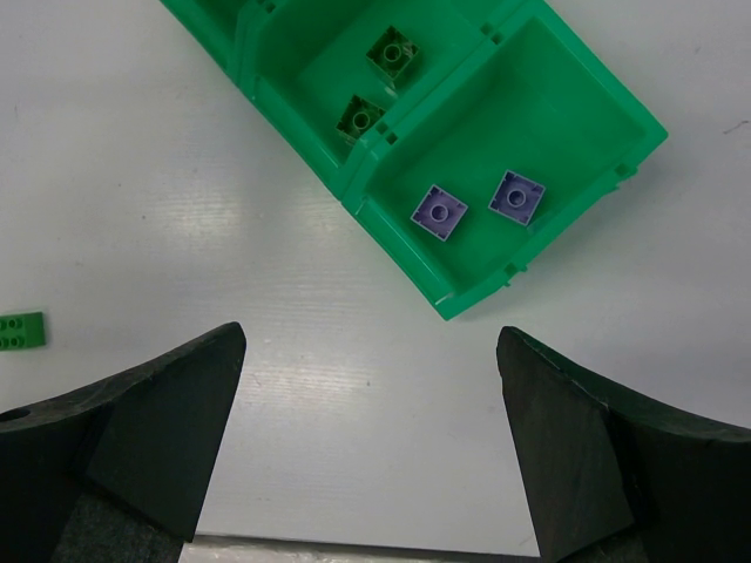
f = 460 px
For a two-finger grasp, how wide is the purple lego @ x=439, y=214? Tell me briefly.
Something like 3.1 cm.

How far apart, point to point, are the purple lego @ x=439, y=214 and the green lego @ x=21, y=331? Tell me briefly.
Just about 38.2 cm.

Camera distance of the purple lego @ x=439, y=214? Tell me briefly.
Somewhere near 34.8 cm.

